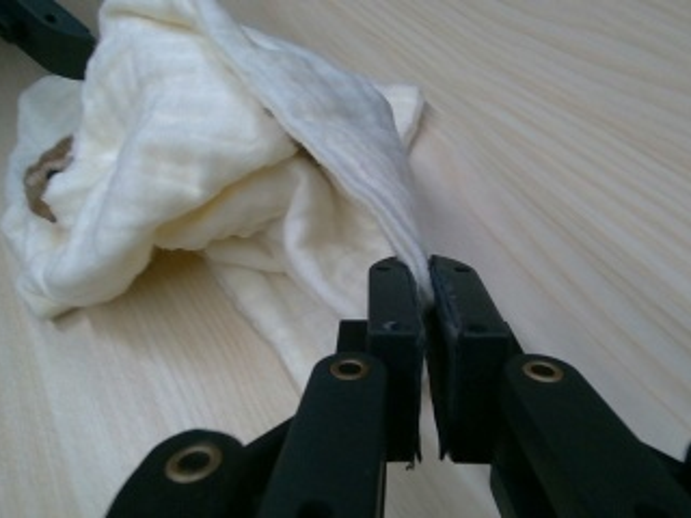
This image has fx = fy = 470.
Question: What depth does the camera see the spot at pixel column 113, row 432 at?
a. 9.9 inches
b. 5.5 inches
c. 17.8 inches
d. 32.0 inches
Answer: b.

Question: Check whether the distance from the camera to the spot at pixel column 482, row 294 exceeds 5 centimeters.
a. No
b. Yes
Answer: b.

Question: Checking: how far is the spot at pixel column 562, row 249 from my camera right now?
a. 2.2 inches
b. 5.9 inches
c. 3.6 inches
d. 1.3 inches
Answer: b.

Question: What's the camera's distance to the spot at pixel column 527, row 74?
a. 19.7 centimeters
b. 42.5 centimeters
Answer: a.

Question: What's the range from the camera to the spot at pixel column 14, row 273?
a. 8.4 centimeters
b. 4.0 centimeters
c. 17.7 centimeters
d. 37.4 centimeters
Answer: c.

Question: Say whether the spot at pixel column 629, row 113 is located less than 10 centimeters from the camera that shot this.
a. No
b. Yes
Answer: a.

